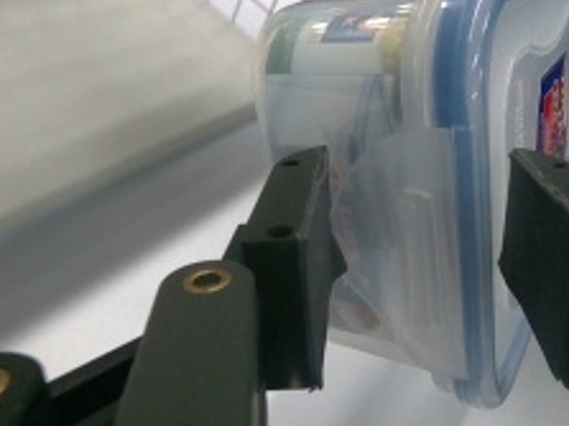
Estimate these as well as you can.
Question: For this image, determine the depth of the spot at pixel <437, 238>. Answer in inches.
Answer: 5

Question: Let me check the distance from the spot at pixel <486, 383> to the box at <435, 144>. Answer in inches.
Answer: 3

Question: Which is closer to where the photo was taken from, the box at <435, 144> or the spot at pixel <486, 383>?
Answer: box at <435, 144>

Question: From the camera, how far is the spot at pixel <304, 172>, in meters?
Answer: 0.11

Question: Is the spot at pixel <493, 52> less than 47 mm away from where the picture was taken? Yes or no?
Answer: No.

